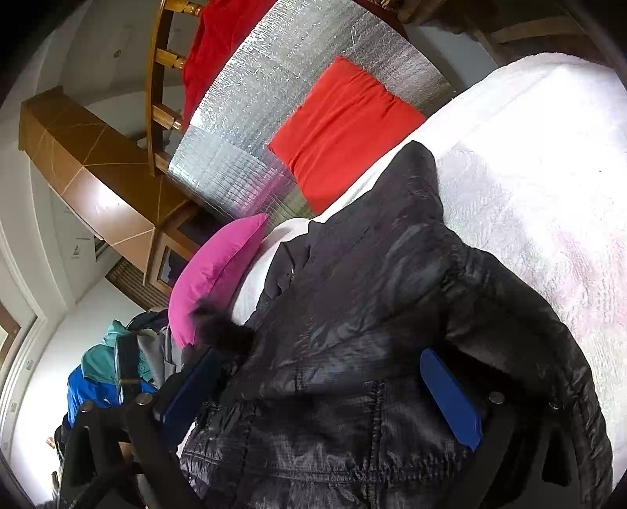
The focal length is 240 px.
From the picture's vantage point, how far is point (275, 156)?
2.485ft

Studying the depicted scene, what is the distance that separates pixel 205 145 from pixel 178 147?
4.91 inches

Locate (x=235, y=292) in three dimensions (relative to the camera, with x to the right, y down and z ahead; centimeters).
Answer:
(-18.8, 4.5, 53.5)

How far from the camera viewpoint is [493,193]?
12.5 cm

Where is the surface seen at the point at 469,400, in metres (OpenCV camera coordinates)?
(0.052, 0.044, 0.062)

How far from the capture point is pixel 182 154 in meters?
0.756

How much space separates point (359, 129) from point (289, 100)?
300mm

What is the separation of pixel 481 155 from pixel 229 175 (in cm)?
86.1

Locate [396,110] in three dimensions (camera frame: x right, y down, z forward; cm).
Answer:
(17.6, -36.3, 42.7)

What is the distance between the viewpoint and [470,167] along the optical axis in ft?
0.529

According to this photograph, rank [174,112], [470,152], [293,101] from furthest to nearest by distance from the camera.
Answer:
1. [174,112]
2. [293,101]
3. [470,152]

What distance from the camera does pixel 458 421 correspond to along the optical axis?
2.45 inches

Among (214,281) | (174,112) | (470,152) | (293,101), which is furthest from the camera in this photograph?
(174,112)

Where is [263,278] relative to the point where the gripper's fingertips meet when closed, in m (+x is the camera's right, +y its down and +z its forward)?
(-0.108, -0.026, 0.348)

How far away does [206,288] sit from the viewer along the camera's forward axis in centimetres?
46.2

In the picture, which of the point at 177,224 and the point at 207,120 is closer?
the point at 207,120

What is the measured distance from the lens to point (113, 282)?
3.295 metres

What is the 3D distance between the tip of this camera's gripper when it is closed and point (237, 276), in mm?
422

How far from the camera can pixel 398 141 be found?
17.34 inches

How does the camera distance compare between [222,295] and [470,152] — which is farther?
[222,295]

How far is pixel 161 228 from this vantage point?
0.793 metres

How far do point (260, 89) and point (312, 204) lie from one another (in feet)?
1.428

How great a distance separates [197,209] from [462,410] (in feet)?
3.627

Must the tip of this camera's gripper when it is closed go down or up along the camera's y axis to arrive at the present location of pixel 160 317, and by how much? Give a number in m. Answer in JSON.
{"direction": "down", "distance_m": 0.156}

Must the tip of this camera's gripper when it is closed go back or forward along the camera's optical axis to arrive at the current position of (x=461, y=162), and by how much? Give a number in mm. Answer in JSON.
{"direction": "forward", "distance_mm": 48}

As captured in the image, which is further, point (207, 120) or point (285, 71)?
point (207, 120)

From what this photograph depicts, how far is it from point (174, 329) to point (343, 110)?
25.96 inches
